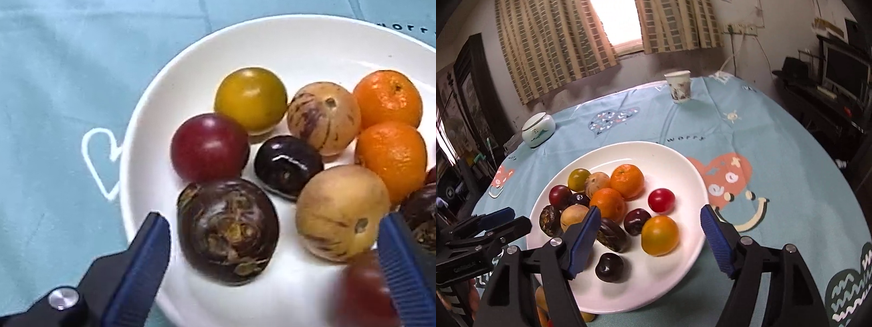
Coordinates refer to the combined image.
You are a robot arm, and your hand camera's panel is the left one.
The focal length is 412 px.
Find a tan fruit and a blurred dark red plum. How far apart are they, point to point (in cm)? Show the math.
Tan fruit: at (340, 212), depth ≈ 17.3 cm
Blurred dark red plum: at (362, 293), depth ≈ 15.9 cm
Gap in the image plane ≈ 3.4 cm
Depth gap = 17.3 - 15.9 = 1.4 cm
Distance = sqrt(gap in the image plane^2 + depth gap^2) = sqrt(3.4^2 + 1.4^2) = 3.7 cm
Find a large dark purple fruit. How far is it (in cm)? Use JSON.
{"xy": [228, 229], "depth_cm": 16.5}
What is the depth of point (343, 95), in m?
0.228
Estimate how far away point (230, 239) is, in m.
0.164
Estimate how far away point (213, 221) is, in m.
0.166
